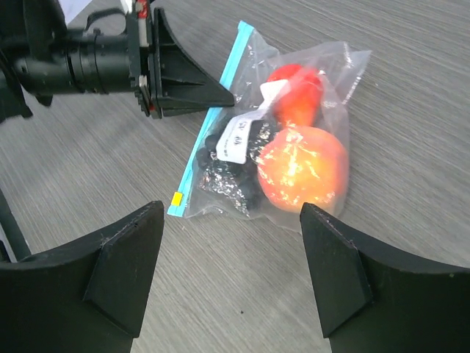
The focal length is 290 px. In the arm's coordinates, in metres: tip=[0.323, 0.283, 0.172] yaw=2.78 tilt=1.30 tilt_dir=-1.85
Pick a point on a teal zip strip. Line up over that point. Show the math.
Teal zip strip: pixel (237, 54)
Spot straight below the gripper: (277, 253)
Error right in the picture ≈ -0.025 m
Error up in the picture ≈ 0.211 m
Picture right, in the arm's axes = (cos(yaw), sin(yaw)) = (cos(2.78), sin(2.78)) = (-0.935, 0.354)
Picture up, in the arm's axes = (-sin(yaw), cos(yaw)) = (-0.354, -0.935)
Move = error right × picture right + error up × picture up = -0.025 × (-0.935, 0.354) + 0.211 × (-0.354, -0.935) = (-0.051, -0.206) m
New position = tip + move = (0.323, 0.283) + (-0.051, -0.206) = (0.272, 0.077) m
Distance to move = √((-0.051)² + (-0.206)²) = 0.212 m
Lined up before moving (within 0.02 m)? 0.212 ≥ 0.02, so no
